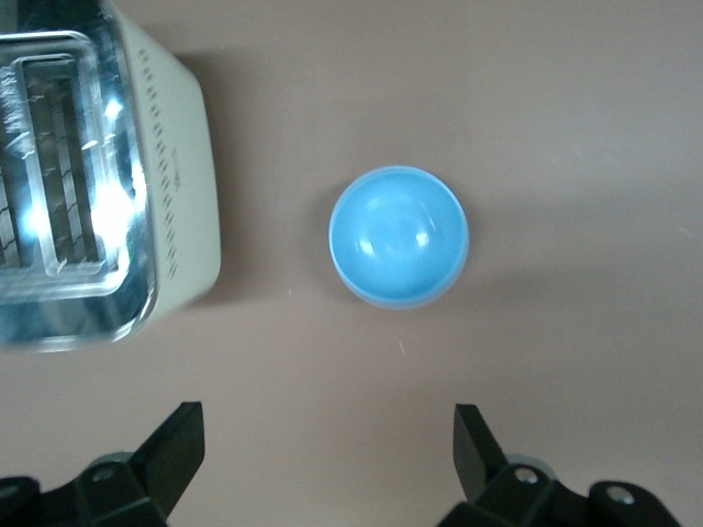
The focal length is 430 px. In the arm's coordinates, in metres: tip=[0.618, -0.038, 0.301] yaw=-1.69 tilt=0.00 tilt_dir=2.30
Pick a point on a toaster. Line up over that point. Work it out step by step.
Toaster: at (95, 177)
Spot straight below the gripper: (346, 299)
Offset right in the image ≈ -0.169 m
Offset up in the image ≈ 0.118 m
Image right, in the arm's axes = (cos(yaw), sin(yaw)) = (cos(-1.69), sin(-1.69)) = (-0.119, -0.993)
Image up, in the arm's axes = (-sin(yaw), cos(yaw)) = (0.993, -0.119)
Move = offset right × image right + offset up × image up = -0.169 × (-0.119, -0.993) + 0.118 × (0.993, -0.119) = (0.137, 0.154) m
Goal = tip + move = (0.618, -0.038) + (0.137, 0.154) = (0.755, 0.116) m
Length of the move = √(0.137² + 0.154²) = 0.206 m
Lined up to begin with (within 0.02 m)? 0.206 ≥ 0.02, so no
